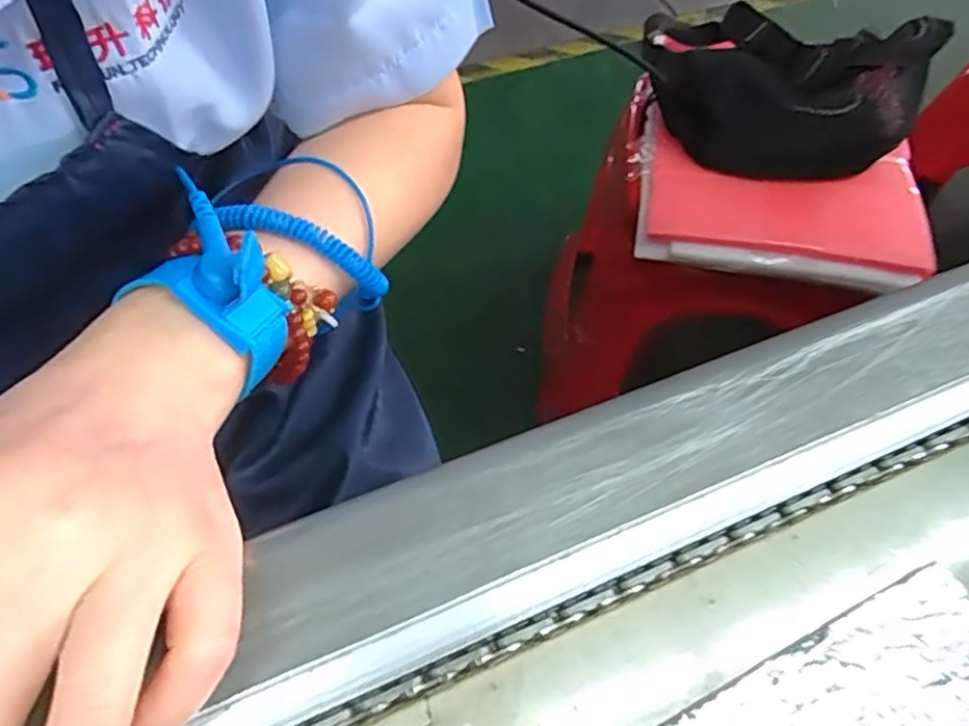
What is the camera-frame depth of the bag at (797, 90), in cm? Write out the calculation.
Opposite edges: (640, 49), (929, 72)
Actual span across the line of sight ≈ 27.2 cm
Apparent span = √((929 − 640)² + (72 − 49)²) = 290 px
Focal length ≈ 690 px
Depth = focal length × actual span / apparent span = 690 × 27.2 / 290 = 64.7 cm
